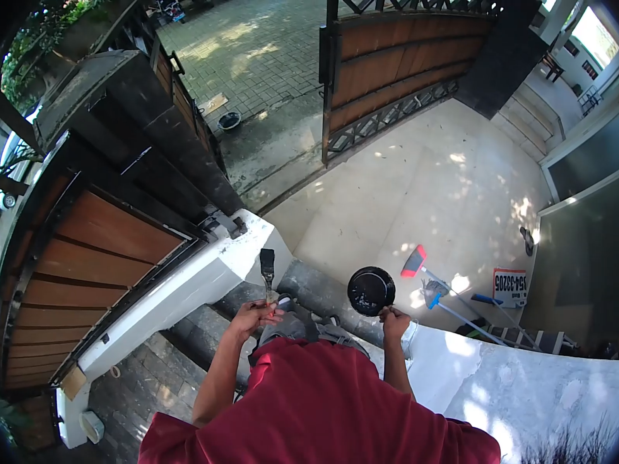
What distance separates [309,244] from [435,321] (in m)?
1.185

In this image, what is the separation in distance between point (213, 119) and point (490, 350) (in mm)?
3237

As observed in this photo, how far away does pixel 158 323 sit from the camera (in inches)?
41.65

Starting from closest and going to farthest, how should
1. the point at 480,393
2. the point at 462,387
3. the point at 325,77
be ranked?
the point at 480,393 < the point at 462,387 < the point at 325,77

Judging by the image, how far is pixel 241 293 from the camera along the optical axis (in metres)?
1.434

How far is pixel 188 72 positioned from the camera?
9.460 feet

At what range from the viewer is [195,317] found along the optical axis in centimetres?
125.8

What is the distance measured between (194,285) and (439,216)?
194.3cm

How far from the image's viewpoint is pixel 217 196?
748mm

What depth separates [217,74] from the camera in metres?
2.775

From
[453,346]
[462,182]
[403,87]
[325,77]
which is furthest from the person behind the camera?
[462,182]

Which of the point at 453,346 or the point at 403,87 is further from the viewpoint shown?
the point at 403,87

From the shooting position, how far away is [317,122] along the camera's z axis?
2296 millimetres

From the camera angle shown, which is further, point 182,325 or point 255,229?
point 182,325

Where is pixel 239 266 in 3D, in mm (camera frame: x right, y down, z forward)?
(-269, 134, 884)

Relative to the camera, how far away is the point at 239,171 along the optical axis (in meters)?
2.172

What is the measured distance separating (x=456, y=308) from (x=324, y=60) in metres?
2.031

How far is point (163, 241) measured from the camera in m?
0.668

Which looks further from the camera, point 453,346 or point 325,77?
point 325,77

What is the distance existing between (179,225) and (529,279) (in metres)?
2.877

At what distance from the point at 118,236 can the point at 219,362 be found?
44.0 cm

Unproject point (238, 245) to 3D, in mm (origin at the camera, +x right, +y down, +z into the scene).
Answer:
(-280, 54, 916)

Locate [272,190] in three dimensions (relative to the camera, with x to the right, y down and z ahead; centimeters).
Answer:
(-32.4, -36.9, 205.9)
